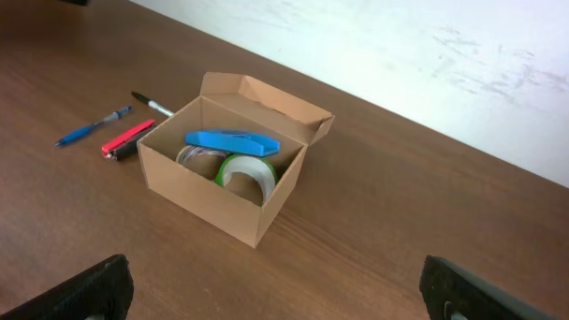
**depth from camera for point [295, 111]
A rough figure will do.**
approx. 572 millimeters

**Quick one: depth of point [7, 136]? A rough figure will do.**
approx. 489 millimeters

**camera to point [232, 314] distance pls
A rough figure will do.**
approx. 367 millimeters

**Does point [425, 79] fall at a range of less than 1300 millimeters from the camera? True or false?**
true

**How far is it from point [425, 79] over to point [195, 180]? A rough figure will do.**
approx. 520 millimeters

